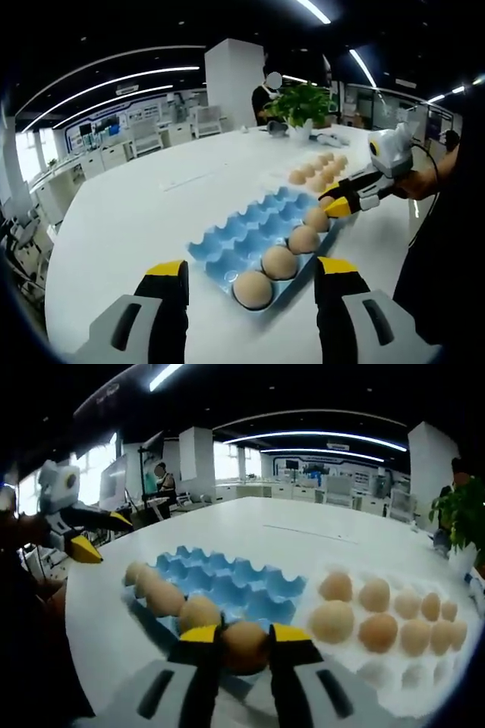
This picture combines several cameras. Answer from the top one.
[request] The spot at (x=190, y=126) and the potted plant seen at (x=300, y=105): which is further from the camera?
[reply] The spot at (x=190, y=126).
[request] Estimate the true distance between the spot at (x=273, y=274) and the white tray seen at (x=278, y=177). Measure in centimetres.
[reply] Approx. 26.4 centimetres.
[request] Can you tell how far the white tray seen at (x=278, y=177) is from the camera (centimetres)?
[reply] Approx. 39.2 centimetres.
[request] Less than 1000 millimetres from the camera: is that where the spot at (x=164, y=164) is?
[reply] Yes.
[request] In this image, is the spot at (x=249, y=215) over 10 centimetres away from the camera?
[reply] Yes.
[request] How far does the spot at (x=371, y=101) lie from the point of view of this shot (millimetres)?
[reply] Approx. 4160 millimetres.
